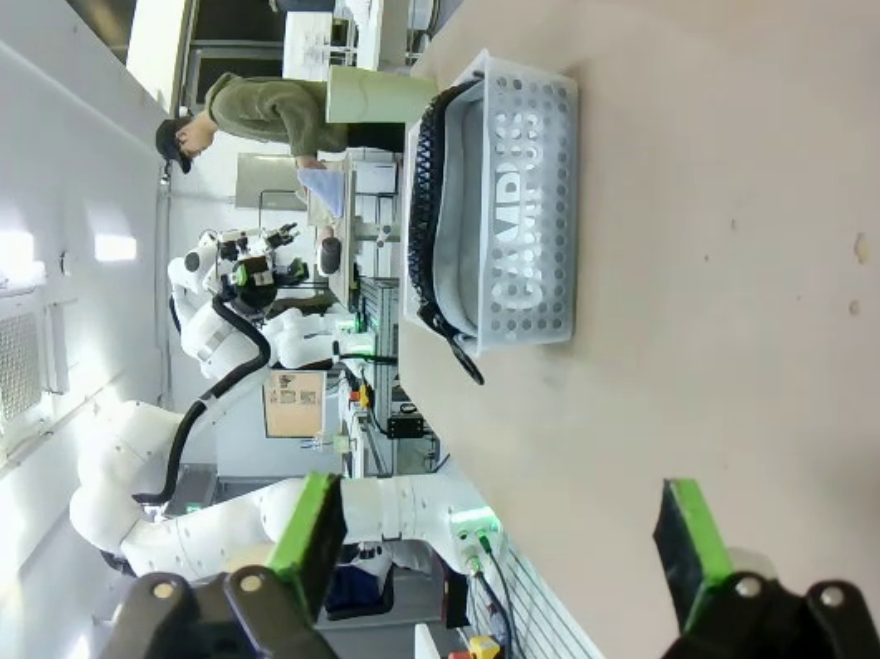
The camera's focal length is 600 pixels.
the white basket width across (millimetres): 96
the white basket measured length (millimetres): 199
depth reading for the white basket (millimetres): 413
